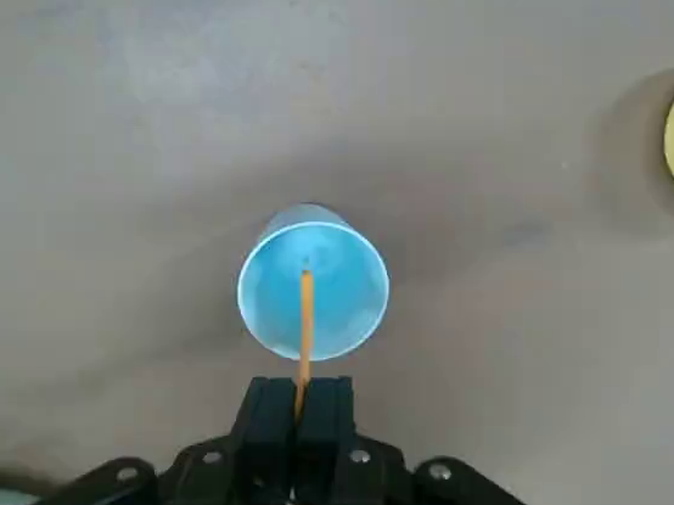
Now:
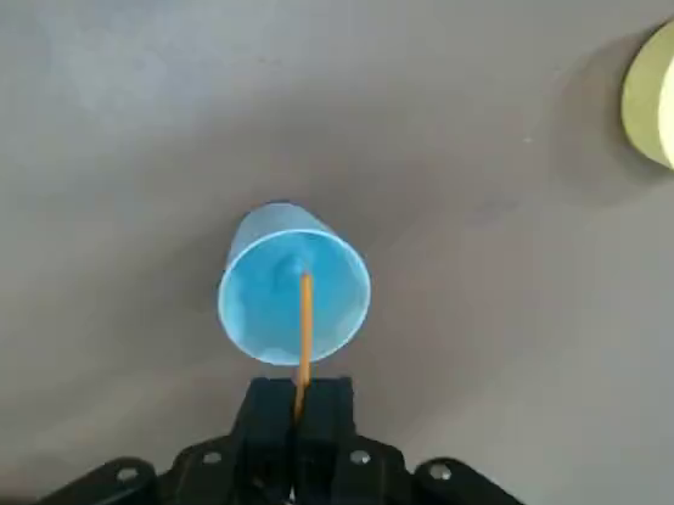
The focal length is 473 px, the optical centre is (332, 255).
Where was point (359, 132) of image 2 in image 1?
[393, 143]
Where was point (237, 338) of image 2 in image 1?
[253, 328]
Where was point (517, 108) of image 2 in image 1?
[555, 134]
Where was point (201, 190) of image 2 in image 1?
[234, 186]
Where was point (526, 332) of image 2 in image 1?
[552, 369]
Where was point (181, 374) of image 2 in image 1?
[195, 370]
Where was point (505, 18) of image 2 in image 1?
[547, 45]
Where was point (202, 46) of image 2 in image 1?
[250, 49]
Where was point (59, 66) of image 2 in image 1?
[116, 57]
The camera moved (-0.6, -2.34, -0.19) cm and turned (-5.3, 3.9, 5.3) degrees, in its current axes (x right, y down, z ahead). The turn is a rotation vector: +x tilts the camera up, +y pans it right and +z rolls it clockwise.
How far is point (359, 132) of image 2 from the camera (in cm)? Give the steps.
Same point in image 1: (393, 143)
Lens distortion: small
With the camera's turn undone = (393, 143) rotated by (5.3, -3.9, -5.3) degrees = (349, 93)
Parallax in y = 93 - 132 = -39 px
Pixels from centre = 93 - 255 = -162 px
Depth = (focal length × move down - pixels from centre × move ahead) / parallax = (473 × (-2.34) - (-162) × (-0.19)) / (-39) = (-1106.82 - 30.78) / (-39) = -1137.6 / (-39) = 29.2 cm
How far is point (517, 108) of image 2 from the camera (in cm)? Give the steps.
Same point in image 1: (555, 134)
Lens distortion: small
With the camera's turn undone = (555, 134) rotated by (5.3, -3.9, -5.3) degrees = (509, 71)
Parallax in y = 71 - 108 = -37 px
Pixels from centre = 71 - 255 = -184 px
Depth = (focal length × move down - pixels from centre × move ahead) / parallax = (473 × (-2.34) - (-184) × (-0.19)) / (-37) = (-1106.82 - 34.96) / (-37) = -1141.78 / (-37) = 30.9 cm
